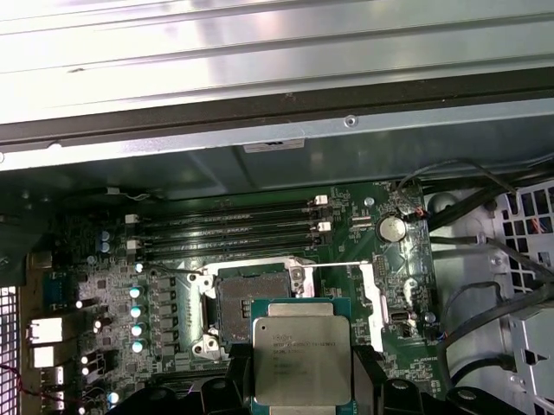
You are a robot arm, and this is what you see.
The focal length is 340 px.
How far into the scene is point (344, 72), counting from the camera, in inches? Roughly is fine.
That's 12 inches.
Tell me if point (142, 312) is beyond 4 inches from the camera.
Yep
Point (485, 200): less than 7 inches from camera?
Nope
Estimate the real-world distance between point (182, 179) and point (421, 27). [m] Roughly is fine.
Around 0.26 meters.
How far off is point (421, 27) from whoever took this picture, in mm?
I'd say 312 millimeters.
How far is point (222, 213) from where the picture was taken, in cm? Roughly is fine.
28 centimeters or so.
